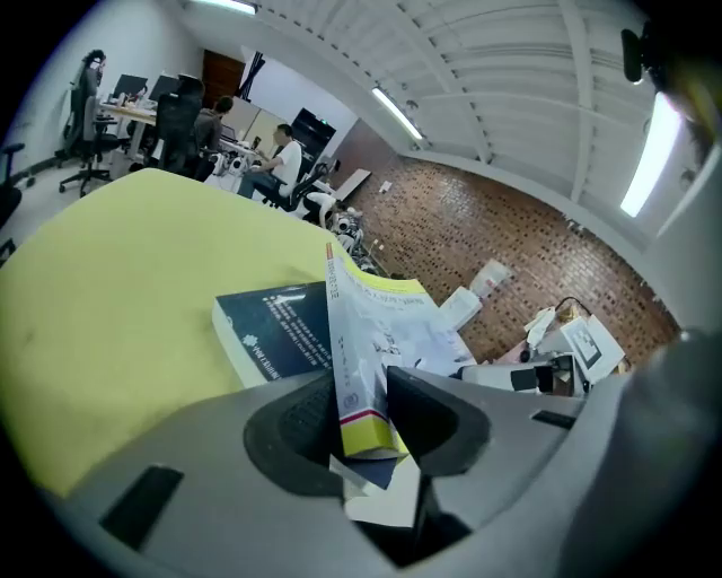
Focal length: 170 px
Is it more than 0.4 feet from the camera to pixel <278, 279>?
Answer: Yep.
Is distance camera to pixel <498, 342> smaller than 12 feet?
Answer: Yep.
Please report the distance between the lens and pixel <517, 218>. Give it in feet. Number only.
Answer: 5.7
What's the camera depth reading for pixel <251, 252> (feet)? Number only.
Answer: 0.8
